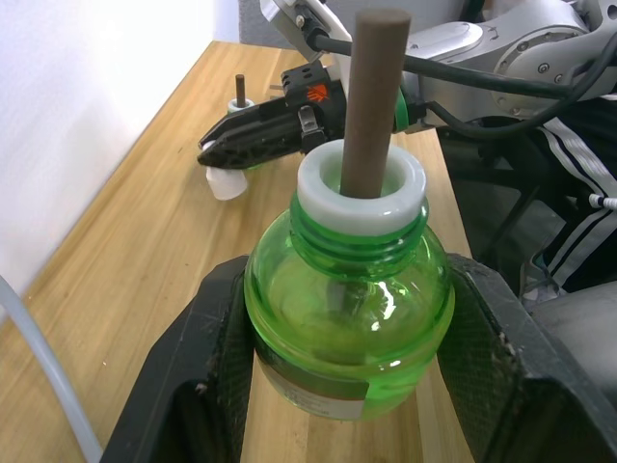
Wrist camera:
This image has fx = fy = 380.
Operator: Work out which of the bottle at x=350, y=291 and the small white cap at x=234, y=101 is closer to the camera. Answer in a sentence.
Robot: Of the bottle at x=350, y=291 and the small white cap at x=234, y=101, nearest the camera position is the bottle.
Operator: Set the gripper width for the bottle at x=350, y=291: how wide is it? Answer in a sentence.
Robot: In reality, the bottle at x=350, y=291 is 1.6 inches wide.
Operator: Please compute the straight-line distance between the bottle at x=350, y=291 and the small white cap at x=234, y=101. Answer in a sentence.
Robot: The actual distance between the bottle at x=350, y=291 and the small white cap at x=234, y=101 is close to 11.1 inches.
